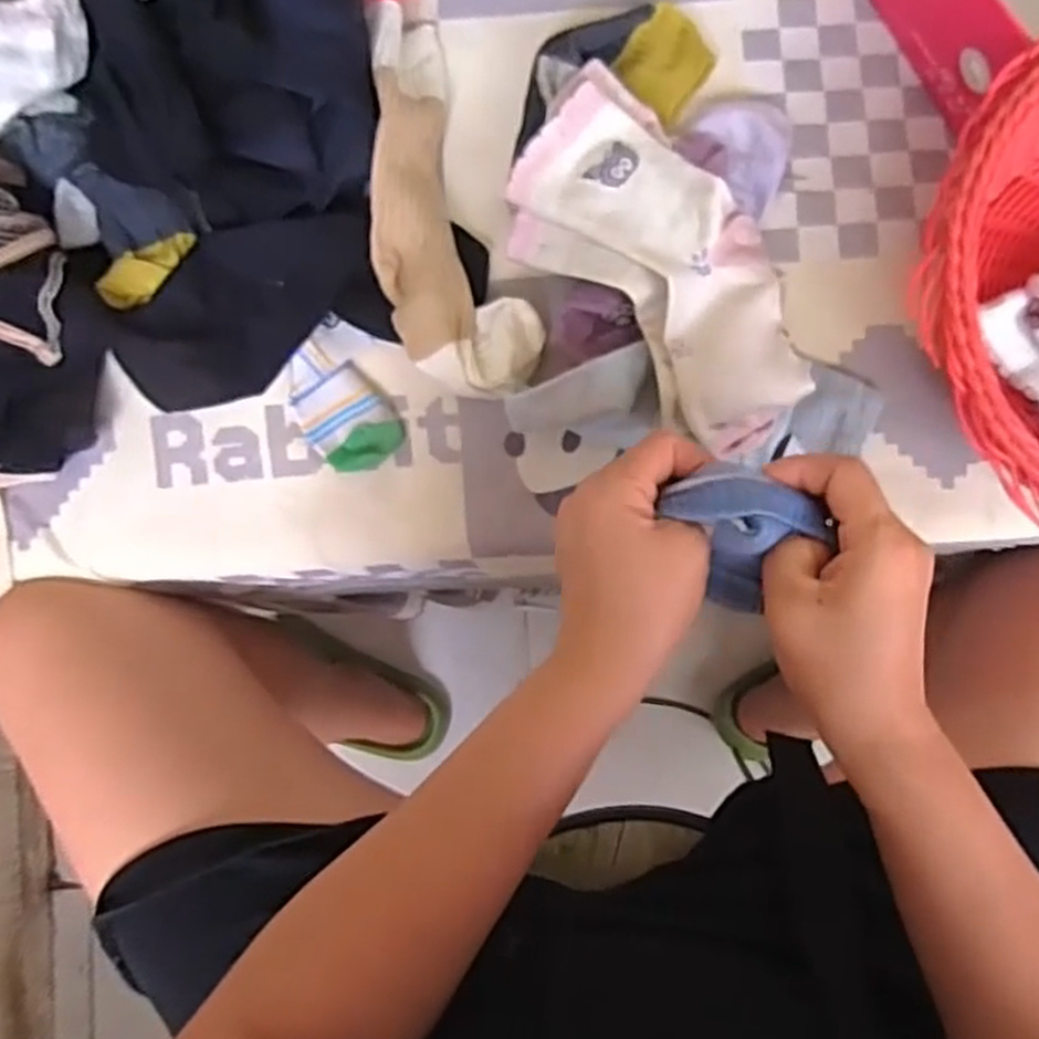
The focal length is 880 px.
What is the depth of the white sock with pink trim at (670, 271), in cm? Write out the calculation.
Edges: (535, 133), (795, 408)
True size ≈ 22.0 cm
Size in the image = √((795 - 535)² + (408 - 133)²) = 378 px
Depth = focal length · true size / size in the image = 880 · 22.0 / 378 = 51.2 cm
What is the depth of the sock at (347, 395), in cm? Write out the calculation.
Edges: (302, 345), (379, 467)
True size ≈ 8.7 cm
Size in the image = √((379 - 302)² + (467 - 345)²) = 144 px
Depth = focal length · true size / size in the image = 880 · 8.7 / 144 = 53.2 cm
